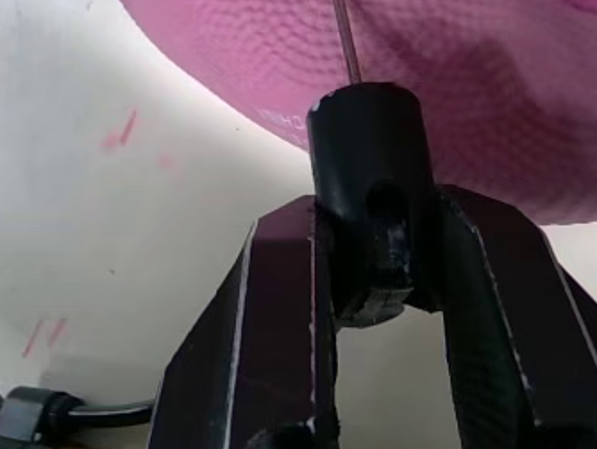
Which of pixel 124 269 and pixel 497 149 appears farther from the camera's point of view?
pixel 124 269

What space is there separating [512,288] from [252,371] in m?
0.03

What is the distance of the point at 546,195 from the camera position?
0.10m

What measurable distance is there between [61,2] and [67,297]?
4.91 inches

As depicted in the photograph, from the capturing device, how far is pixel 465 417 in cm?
8.2

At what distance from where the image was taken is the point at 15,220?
1.013 feet

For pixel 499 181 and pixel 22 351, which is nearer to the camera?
pixel 499 181

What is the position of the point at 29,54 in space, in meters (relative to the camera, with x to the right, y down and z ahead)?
(-0.119, -0.075, 0.305)

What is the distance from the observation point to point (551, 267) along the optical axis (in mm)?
76

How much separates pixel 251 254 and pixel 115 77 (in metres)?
0.22

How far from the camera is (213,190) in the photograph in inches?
9.96

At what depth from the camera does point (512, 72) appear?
10.0 cm

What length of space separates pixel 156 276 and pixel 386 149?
18.7 centimetres

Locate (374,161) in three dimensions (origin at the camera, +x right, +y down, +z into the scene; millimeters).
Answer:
(10, -9, 95)

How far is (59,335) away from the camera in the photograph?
296 mm

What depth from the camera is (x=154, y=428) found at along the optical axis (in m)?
0.06

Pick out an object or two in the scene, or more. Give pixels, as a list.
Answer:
- needle [344, 33]
